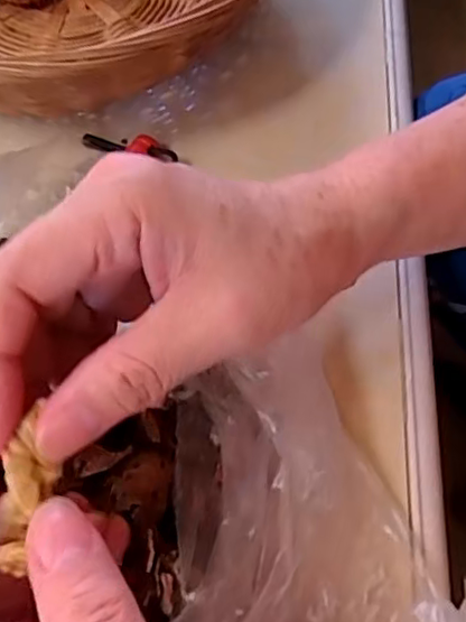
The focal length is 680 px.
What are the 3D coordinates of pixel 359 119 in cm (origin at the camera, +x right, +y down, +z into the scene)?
(6.3, -9.7, 33.3)

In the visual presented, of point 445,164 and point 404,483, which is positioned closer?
point 445,164

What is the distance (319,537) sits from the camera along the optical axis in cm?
22.2

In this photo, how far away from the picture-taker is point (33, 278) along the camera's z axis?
16.9 centimetres

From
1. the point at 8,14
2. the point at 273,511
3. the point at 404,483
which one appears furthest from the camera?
the point at 8,14

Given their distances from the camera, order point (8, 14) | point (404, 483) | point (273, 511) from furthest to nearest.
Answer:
1. point (8, 14)
2. point (404, 483)
3. point (273, 511)

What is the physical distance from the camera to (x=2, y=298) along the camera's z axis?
167 millimetres

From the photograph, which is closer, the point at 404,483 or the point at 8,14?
the point at 404,483

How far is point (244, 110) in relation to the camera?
33.9 centimetres

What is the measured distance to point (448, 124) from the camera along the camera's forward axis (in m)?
0.239

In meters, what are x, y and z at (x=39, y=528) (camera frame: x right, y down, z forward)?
(-0.047, 0.052, 0.171)

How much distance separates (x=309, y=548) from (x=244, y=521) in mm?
24

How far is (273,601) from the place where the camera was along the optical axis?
0.213 metres

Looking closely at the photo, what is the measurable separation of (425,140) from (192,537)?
0.155 metres

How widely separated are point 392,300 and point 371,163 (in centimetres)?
8.6

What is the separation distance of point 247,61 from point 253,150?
0.059 metres

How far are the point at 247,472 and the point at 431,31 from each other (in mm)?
1007

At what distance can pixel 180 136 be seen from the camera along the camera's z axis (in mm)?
332

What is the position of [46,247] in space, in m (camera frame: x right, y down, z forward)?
(-0.047, -0.016, 0.169)

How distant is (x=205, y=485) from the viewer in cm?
24.2

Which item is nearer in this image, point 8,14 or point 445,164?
point 445,164

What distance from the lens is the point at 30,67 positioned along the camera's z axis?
250mm

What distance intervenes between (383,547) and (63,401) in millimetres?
130
